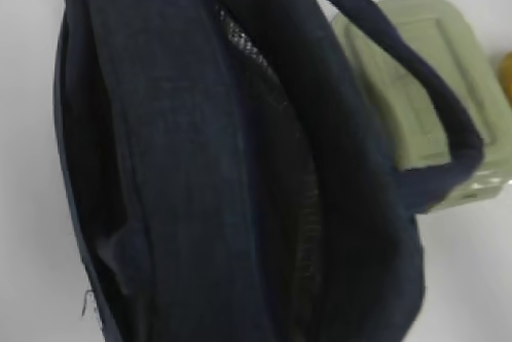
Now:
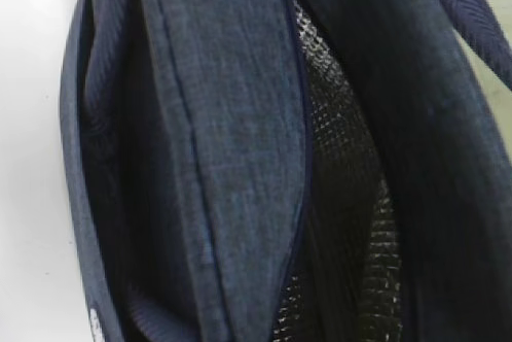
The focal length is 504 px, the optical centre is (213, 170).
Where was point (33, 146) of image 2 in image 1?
[36, 133]
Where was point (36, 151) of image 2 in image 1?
[39, 137]
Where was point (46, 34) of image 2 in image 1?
[46, 39]
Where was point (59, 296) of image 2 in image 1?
[60, 258]
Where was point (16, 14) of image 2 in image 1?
[21, 24]
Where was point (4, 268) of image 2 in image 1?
[13, 235]
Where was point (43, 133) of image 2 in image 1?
[44, 121]
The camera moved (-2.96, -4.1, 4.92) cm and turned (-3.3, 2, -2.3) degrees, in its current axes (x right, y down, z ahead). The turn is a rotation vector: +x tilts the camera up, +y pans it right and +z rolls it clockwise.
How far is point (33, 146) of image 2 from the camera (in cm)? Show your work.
Same point in image 1: (36, 133)
Lens distortion: small
With the camera's turn undone = (36, 133) rotated by (3.3, -2, 2.3) degrees = (17, 95)
Disparity in y = 95 - 146 = -51 px
Pixels from centre = 95 - 170 = -75 px
Depth = (focal length × move down - pixels from centre × move ahead) / disparity = (504 × (-4.1) - (-75) × 4.92) / (-51) = (-2066.4 - (-369)) / (-51) = -1697.4 / (-51) = 33.3 cm
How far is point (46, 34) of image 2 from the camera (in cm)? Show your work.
Same point in image 1: (46, 39)
Lens distortion: small
With the camera's turn undone = (46, 39) rotated by (3.3, -2, 2.3) degrees = (29, -2)
Disparity in y = -2 - 34 = -36 px
Pixels from centre = -2 - 170 = -172 px
Depth = (focal length × move down - pixels from centre × move ahead) / disparity = (504 × (-4.1) - (-172) × 4.92) / (-36) = (-2066.4 - (-846.24)) / (-36) = -1220.16 / (-36) = 33.9 cm
